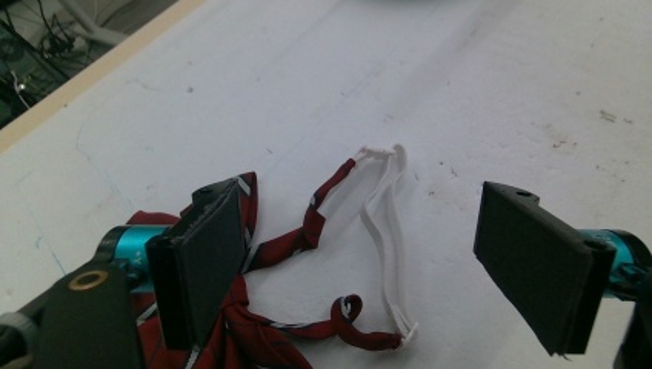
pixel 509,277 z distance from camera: 8.6 cm.
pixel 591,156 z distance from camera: 17.6 cm.
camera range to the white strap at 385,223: 17.5 cm.
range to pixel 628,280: 6.7 cm.
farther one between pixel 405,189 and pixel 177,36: Pixel 177,36.
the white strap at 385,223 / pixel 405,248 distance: 1.6 cm.
